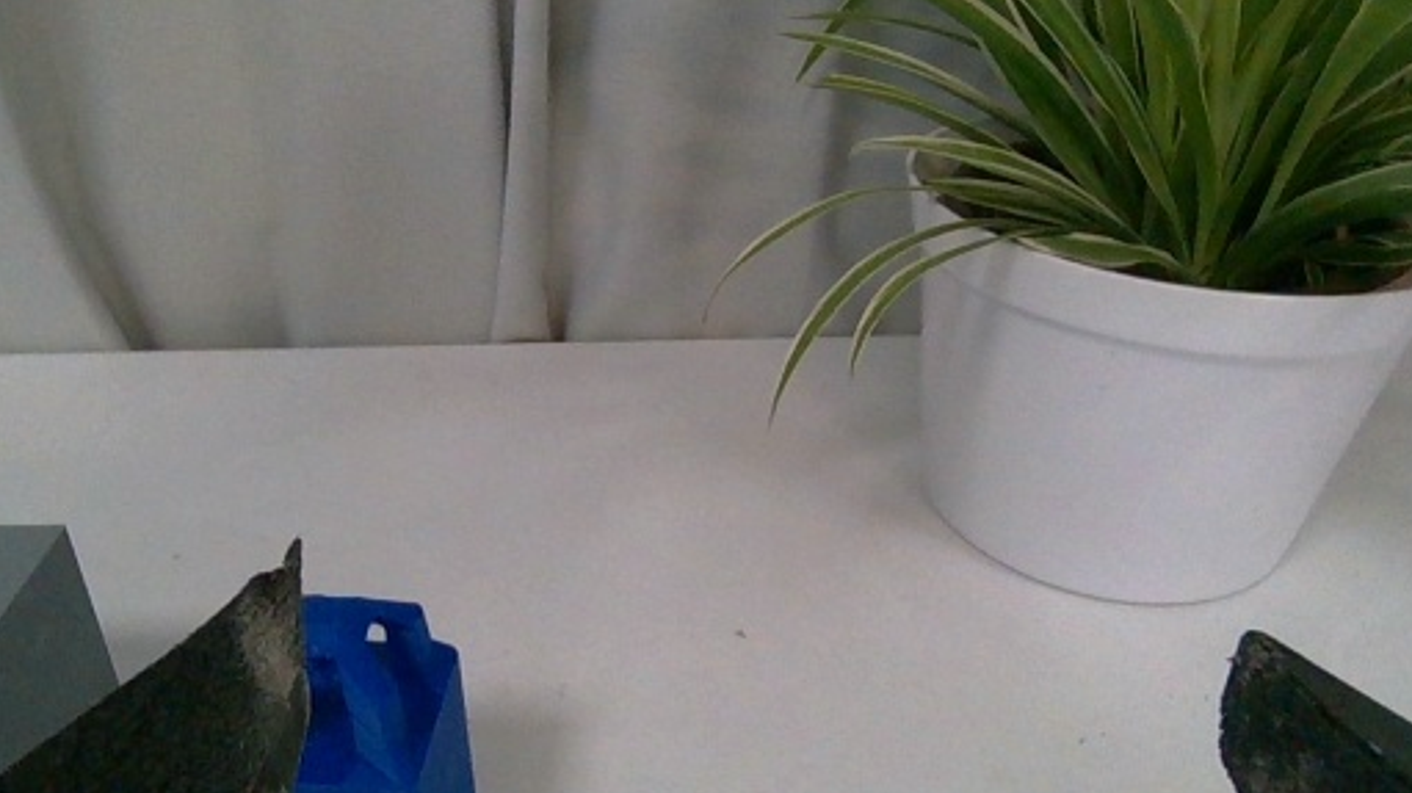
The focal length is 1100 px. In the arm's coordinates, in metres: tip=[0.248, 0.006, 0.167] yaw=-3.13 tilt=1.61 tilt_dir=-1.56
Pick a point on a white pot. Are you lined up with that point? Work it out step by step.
White pot: pixel (1150, 424)
Spot straight below the gripper: below the picture
Offset right in the picture ~ 0.150 m
Offset up in the picture ~ 0.230 m
Picture right, in the arm's axes = (cos(yaw), sin(yaw)) = (cos(-3.13), sin(-3.13)) = (-1.000, -0.012)
Picture up, in the arm's axes = (-sin(yaw), cos(yaw)) = (0.012, -1.000)
Move = offset right * picture right + offset up * picture up = 0.150 * (-1.000, -0.012) + 0.230 * (0.012, -1.000) = (-0.147, -0.232) m
Goal = tip + move = (0.248, 0.006) + (-0.147, -0.232) = (0.101, -0.226) m
Distance to move = sqrt((-0.147)**2 + (-0.232)**2) = 0.275 m
Lined up (within 0.02 m)? 0.275 >= 0.02, so no
